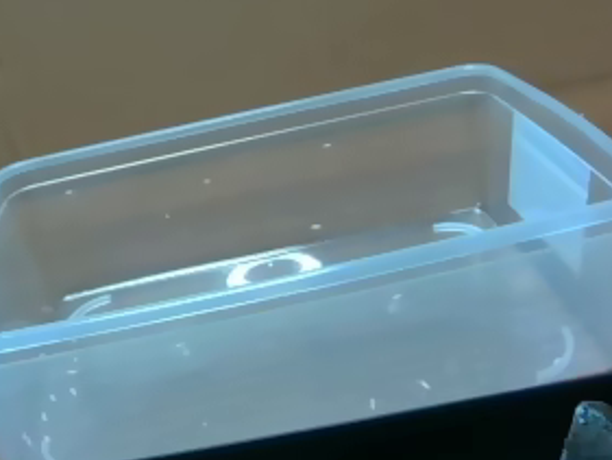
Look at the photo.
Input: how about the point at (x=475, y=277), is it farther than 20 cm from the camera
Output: Yes.
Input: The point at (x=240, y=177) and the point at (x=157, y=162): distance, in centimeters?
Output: 5.3 cm.
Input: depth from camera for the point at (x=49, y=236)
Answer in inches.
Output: 17.1 in.
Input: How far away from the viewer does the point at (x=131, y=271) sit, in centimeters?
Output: 46.2 cm.
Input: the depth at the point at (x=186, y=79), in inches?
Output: 23.2 in.
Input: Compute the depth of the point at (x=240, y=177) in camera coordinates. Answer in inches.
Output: 17.5 in.
